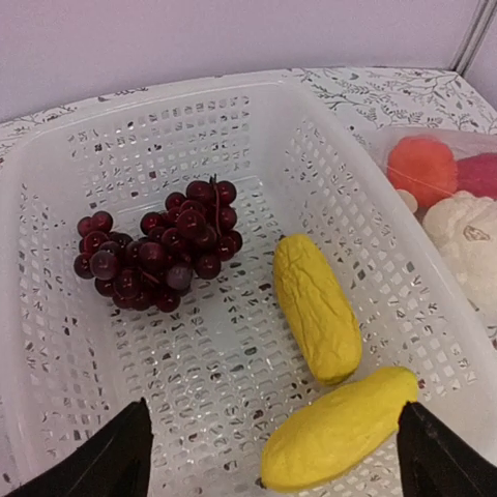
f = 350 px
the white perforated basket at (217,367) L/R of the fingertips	Left.
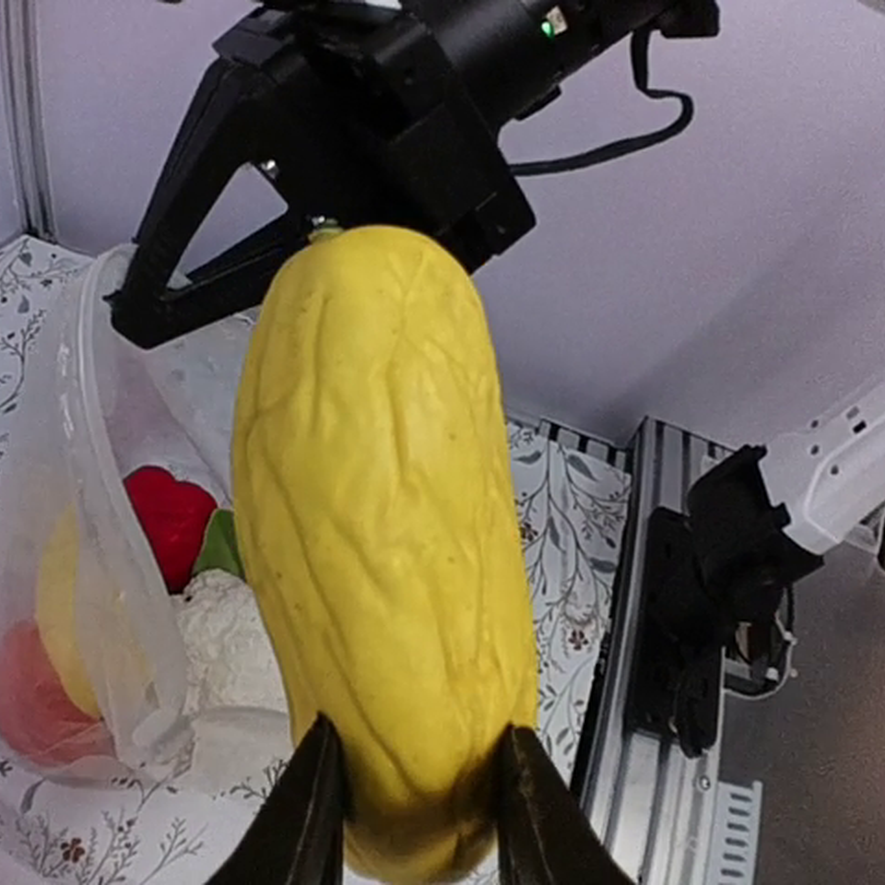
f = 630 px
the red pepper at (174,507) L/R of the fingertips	Left.
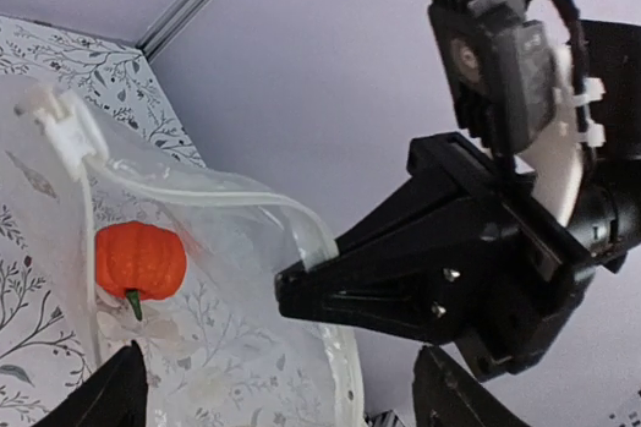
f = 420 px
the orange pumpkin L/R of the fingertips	Left.
